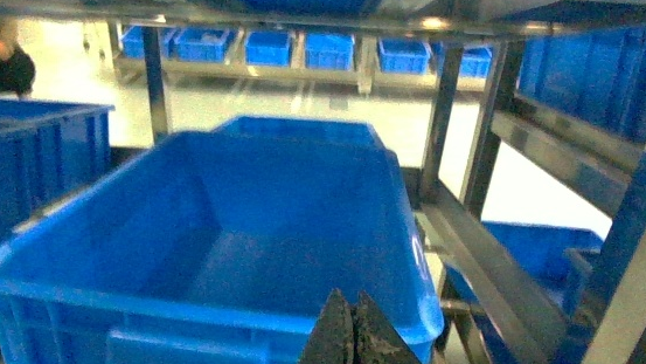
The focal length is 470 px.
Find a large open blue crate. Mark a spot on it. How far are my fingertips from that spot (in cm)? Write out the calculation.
Where the fingertips would meet: at (342, 307), depth ≈ 10.1 cm
Large open blue crate: at (214, 247), depth ≈ 70.6 cm
Forward = object depth − fingertip depth = 70.6 − 10.1 = 60.5 cm
Right of the fingertips ≈ -13.8 cm
Down from the fingertips ≈ 4.7 cm
Distance = √(forward² + right² + down²) = √(60.5² + (-13.8)² + 4.7²) = 62.2 cm
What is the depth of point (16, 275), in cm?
35.2
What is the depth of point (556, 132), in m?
0.851
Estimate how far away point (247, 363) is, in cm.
29.4
